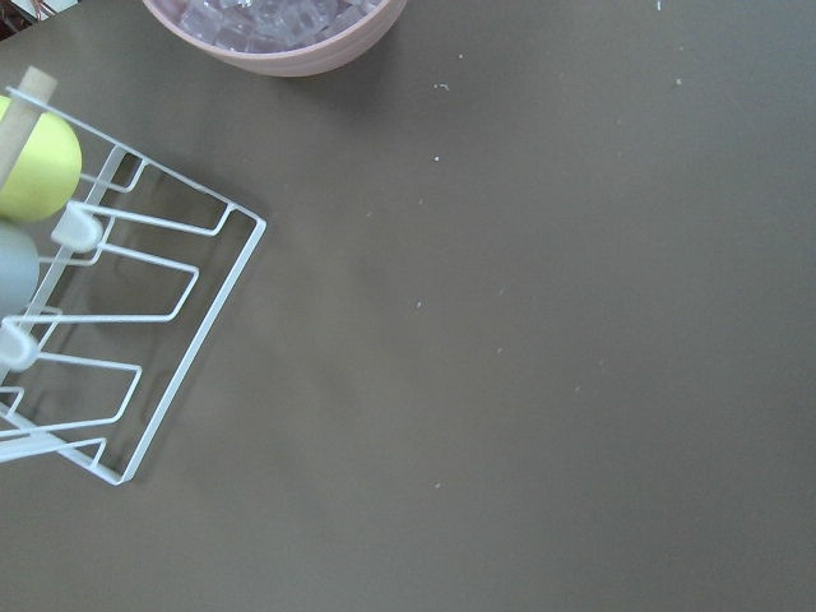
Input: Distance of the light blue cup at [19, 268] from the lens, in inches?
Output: 14.2 in
